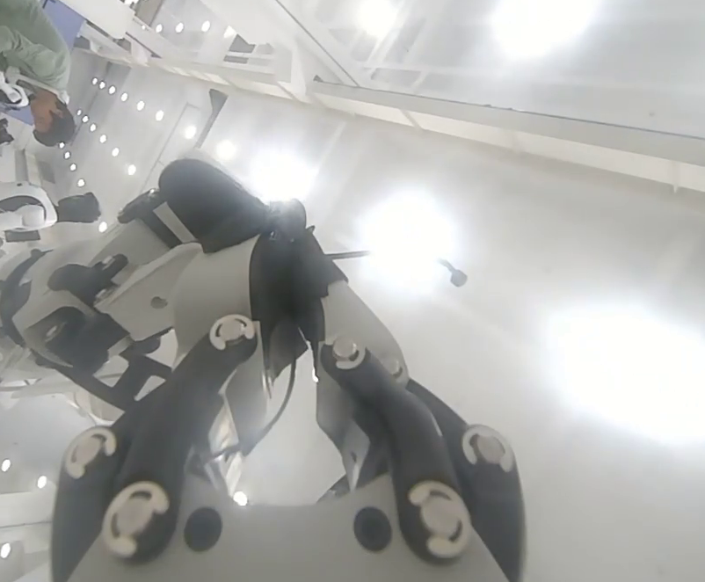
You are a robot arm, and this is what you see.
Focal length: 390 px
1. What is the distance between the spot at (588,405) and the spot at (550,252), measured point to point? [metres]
~1.383 m
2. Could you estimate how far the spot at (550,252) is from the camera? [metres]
~4.095 m
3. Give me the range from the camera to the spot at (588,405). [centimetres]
~388.2 cm
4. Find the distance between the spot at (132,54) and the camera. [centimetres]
~613.6 cm
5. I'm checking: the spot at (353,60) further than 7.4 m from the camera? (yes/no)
no
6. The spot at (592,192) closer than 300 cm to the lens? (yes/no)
no
